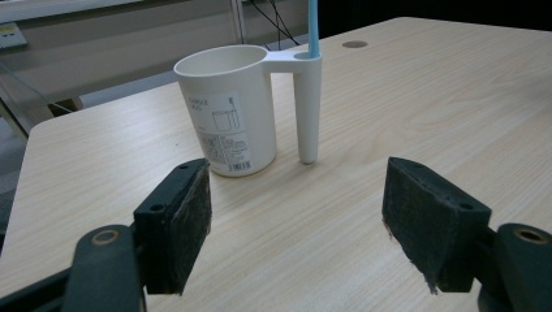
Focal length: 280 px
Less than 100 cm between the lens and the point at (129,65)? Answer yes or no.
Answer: No.
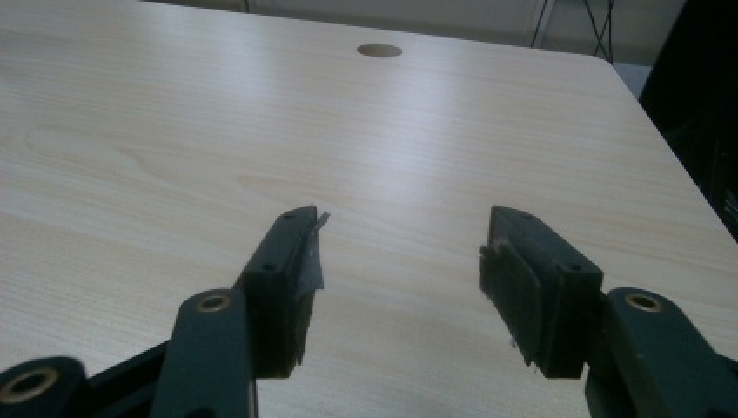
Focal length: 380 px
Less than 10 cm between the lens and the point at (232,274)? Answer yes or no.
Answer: No.
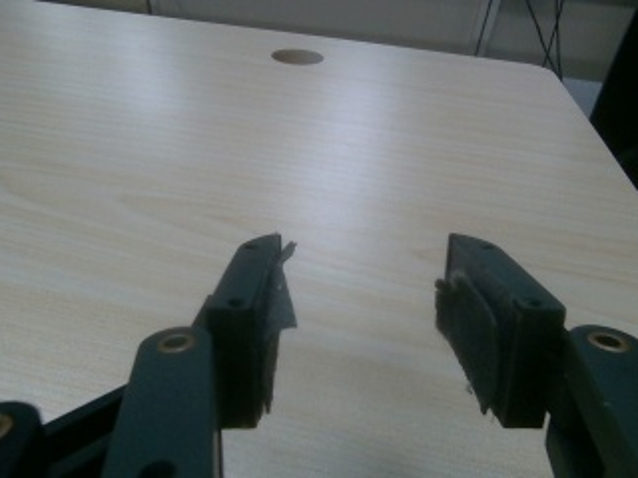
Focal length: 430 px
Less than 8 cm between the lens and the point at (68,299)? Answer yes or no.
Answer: No.
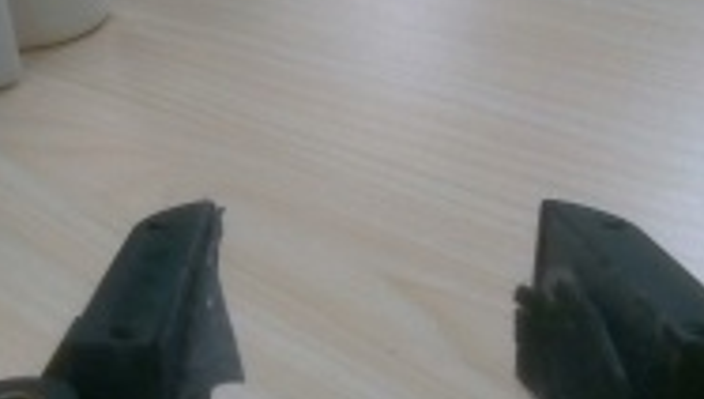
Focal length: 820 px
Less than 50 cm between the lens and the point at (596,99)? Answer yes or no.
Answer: Yes.
